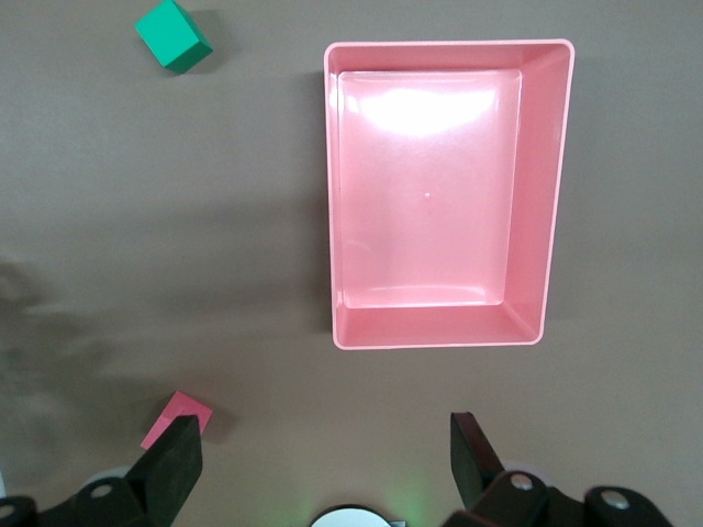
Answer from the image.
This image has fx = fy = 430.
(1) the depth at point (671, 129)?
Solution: 51.8 cm
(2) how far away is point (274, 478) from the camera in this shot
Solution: 66.8 cm
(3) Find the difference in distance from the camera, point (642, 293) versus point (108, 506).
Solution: 48.5 cm
